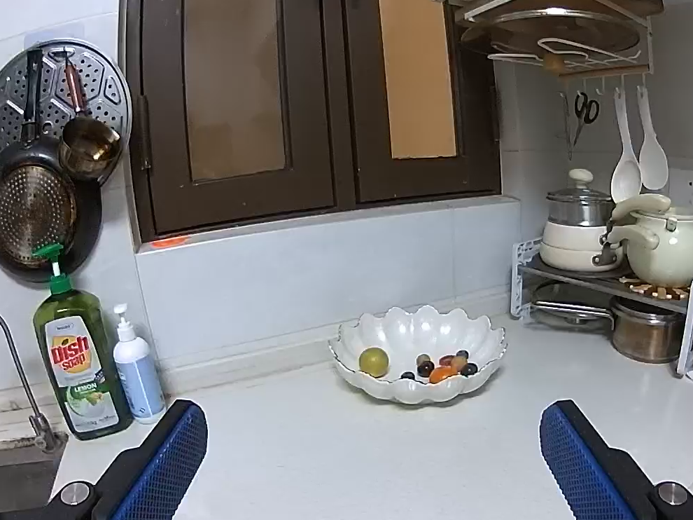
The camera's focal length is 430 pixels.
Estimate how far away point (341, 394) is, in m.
0.671
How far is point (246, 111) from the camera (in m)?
0.716
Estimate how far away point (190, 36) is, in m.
0.631
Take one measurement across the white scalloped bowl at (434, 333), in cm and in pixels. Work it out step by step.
Real size ≈ 27.4 cm
Opposite edges: (334, 360), (505, 349)
Apparent size = √((505 − 334)² + (360 − 349)²) = 171 px
